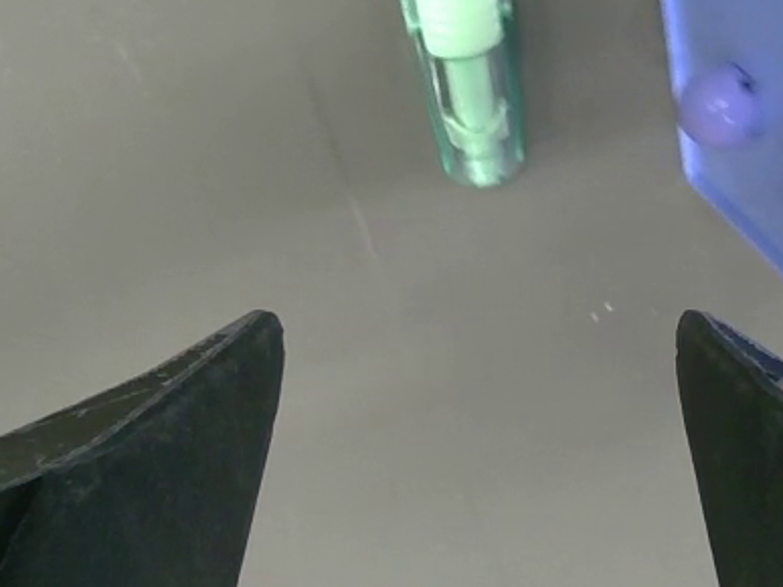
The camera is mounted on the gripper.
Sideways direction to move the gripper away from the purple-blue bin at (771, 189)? left
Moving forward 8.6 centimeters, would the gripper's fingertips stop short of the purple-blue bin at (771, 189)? no
